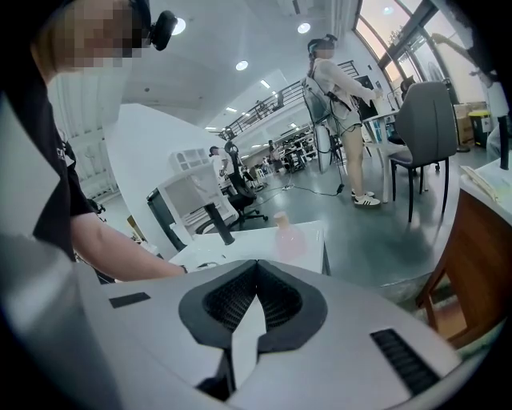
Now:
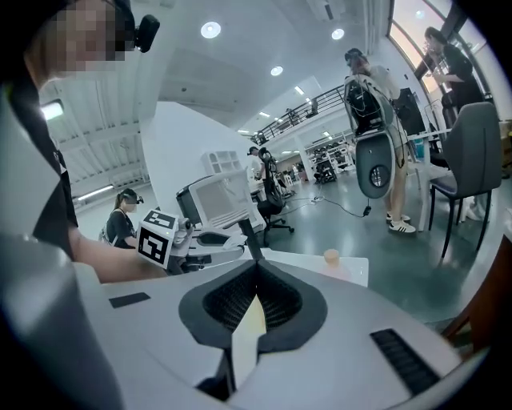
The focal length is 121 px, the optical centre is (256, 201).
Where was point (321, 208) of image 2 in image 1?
[292, 195]
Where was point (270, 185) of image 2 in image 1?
[239, 178]
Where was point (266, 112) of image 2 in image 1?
[232, 107]
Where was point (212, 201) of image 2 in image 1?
[182, 198]
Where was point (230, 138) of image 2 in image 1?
[198, 137]
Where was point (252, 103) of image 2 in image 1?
[218, 99]
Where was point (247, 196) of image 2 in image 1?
[217, 190]
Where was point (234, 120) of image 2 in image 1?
[201, 117]
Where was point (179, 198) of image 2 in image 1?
[150, 203]
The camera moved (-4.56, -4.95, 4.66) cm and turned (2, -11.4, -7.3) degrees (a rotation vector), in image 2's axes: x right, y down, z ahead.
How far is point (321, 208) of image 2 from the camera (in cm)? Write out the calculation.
Same point in image 1: (292, 195)
Lens distortion: small
Corrected for the turn = (292, 195) rotated by (-2, 11.4, 7.3) degrees = (320, 206)
Disparity in y = 206 − 208 = -2 px, too small to triangulate
Depth ≈ 191.2 cm
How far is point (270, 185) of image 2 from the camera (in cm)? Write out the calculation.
Same point in image 1: (239, 178)
Lens distortion: small
Corrected for the turn = (239, 178) rotated by (-2, 11.4, 7.3) degrees = (266, 182)
Disparity in x = 266 − 270 = -4 px, too small to triangulate
Depth ≈ 145.0 cm
